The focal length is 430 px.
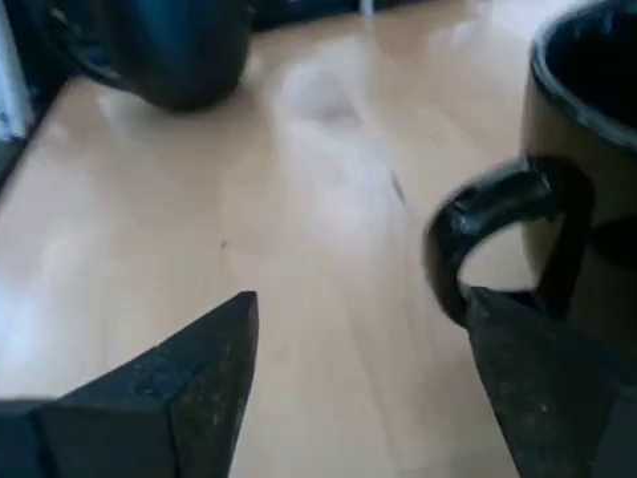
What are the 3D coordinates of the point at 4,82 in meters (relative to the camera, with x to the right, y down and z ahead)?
(-0.251, -0.125, 0.343)

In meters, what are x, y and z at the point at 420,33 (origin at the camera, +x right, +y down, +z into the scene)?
(0.086, -0.174, 0.365)

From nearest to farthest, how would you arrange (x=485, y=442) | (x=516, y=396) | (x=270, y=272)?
(x=516, y=396)
(x=485, y=442)
(x=270, y=272)

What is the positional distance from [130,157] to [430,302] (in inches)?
8.91

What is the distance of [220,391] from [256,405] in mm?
77

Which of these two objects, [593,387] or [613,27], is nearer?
[593,387]

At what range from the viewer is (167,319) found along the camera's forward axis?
182mm

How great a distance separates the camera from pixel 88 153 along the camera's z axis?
30.6 centimetres

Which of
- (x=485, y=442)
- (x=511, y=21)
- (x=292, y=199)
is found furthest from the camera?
(x=511, y=21)

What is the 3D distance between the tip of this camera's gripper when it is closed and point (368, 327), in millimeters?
56

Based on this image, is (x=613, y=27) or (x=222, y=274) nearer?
(x=613, y=27)

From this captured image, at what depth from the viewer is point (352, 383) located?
0.483 feet

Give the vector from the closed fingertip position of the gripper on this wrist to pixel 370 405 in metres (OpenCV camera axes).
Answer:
(0.006, 0.036, 0.031)

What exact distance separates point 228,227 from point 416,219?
0.304 ft

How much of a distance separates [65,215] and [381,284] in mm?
194

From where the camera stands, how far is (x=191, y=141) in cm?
29.3

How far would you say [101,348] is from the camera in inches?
6.94

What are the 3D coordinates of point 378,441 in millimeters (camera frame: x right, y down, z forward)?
(18, 62, 132)

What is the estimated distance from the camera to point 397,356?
0.497ft

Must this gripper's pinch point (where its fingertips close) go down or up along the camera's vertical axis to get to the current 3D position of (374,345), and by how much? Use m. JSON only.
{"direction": "down", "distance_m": 0.020}

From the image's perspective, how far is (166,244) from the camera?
0.715 ft

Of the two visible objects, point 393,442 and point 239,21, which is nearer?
point 393,442

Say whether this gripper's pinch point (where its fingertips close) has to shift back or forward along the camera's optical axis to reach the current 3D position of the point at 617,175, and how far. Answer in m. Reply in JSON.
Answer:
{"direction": "back", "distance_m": 0.020}

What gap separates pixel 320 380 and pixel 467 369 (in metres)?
0.05

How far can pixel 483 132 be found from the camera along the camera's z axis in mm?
243

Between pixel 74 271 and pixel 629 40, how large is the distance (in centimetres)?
24.6

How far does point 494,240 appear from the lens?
18.3 cm
